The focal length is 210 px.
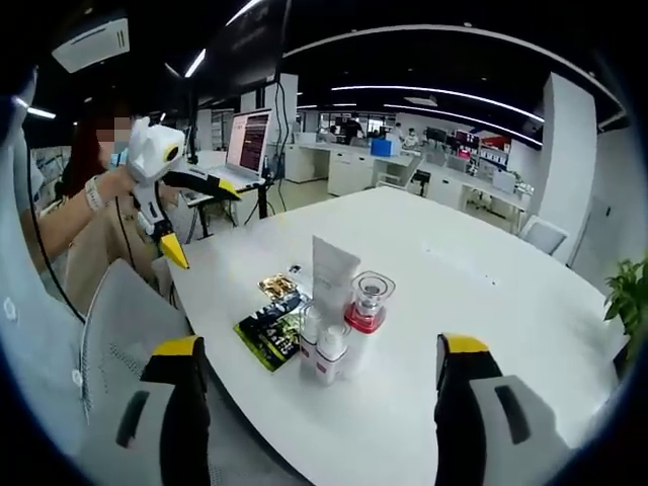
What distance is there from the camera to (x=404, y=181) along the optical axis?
2025 millimetres

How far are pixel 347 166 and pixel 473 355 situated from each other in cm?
302.2

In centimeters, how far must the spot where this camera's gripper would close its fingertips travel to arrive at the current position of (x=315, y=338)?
10.2

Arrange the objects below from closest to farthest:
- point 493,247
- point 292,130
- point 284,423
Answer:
1. point 284,423
2. point 493,247
3. point 292,130

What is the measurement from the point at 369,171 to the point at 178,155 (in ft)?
8.774

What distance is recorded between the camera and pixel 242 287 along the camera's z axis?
414 millimetres

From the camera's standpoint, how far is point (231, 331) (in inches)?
12.40

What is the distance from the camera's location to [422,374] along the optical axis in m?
0.254

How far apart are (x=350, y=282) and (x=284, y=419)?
198 millimetres

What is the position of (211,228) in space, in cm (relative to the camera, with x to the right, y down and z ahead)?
(-114.5, -15.6, 200.0)

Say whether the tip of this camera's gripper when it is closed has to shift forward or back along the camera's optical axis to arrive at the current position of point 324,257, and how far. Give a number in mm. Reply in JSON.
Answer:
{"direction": "forward", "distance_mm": 93}

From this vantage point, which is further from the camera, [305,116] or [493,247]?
[305,116]

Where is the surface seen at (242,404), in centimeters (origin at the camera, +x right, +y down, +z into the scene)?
(-10.4, 21.2, 20.7)

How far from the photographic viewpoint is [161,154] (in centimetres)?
18.7

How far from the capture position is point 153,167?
18.9 centimetres

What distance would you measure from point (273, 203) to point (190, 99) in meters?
1.846

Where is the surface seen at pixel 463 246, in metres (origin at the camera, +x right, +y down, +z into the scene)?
(0.480, 0.011, 0.612)

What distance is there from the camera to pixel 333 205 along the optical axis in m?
0.860

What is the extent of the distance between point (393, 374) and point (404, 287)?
0.709 feet

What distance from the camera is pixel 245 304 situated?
37.3cm

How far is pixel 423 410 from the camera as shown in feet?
0.658

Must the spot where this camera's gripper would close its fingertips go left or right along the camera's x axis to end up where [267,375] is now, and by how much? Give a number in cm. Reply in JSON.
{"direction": "left", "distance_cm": 8.8}

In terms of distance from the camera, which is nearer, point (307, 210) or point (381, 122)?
point (307, 210)

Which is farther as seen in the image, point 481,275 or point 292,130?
point 292,130

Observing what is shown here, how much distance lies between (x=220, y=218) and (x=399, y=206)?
79.39 inches

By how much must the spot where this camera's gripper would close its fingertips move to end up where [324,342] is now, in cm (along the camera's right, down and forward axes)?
(-0.9, 4.7, 7.6)

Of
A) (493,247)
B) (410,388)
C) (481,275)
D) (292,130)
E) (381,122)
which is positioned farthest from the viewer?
(381,122)
